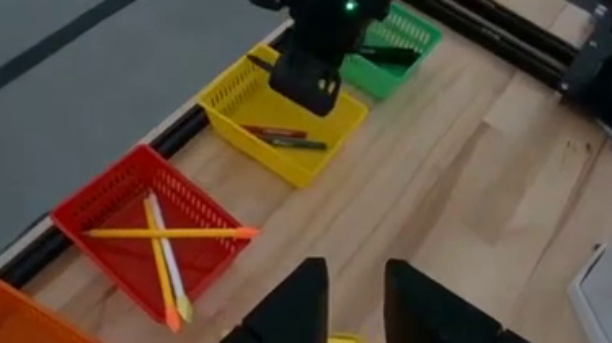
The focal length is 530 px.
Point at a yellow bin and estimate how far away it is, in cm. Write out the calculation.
Pixel: (240, 103)
Opposite edges: (222, 73), (336, 149)
Size in pixels = sqrt((336 - 222)**2 + (149 - 73)**2) = 137 px
Actual size ~ 15.4 cm
Depth = focal length * actual size / size in pixels = 530 * 15.4 / 137 = 59.6 cm
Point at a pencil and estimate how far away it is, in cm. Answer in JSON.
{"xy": [172, 317], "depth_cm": 42.6}
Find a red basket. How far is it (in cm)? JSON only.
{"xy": [106, 206], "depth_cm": 51.9}
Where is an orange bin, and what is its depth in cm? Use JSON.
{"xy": [2, 342], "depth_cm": 46.2}
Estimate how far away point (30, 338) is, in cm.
46.6
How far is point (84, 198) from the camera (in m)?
0.493
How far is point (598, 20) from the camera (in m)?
0.767
